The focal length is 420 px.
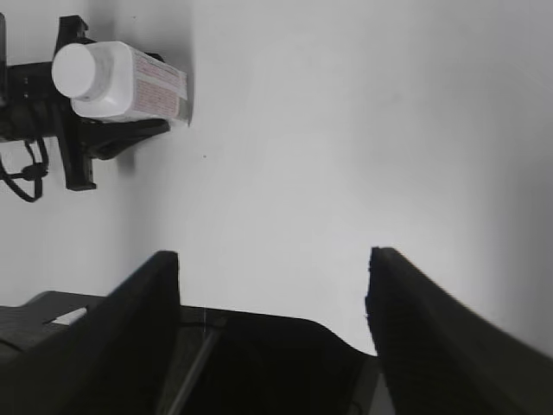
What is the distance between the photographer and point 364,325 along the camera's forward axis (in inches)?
14.64

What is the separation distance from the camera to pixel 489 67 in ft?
1.085

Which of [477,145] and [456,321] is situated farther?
[477,145]

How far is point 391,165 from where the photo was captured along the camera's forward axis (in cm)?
35.8

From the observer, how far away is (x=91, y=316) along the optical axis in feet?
0.275

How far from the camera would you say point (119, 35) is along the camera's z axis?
447 mm

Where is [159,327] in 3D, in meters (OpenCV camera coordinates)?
(-0.029, 0.032, 0.102)

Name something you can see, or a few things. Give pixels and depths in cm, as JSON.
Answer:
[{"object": "bottle", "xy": [130, 82], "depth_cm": 32.1}]

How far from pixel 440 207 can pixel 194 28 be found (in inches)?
11.17

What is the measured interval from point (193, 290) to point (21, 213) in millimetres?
240

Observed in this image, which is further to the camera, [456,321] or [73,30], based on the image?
[73,30]

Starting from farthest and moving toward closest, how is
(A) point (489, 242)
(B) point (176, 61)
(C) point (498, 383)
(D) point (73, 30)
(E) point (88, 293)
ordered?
(E) point (88, 293)
(B) point (176, 61)
(D) point (73, 30)
(A) point (489, 242)
(C) point (498, 383)

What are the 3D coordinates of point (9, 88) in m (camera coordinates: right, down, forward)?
(-0.220, -0.084, 0.349)

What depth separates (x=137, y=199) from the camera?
0.446 m

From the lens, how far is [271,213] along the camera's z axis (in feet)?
1.300

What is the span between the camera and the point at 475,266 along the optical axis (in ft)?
1.113

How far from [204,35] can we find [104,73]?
0.138 metres

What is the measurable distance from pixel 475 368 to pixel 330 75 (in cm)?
33.3
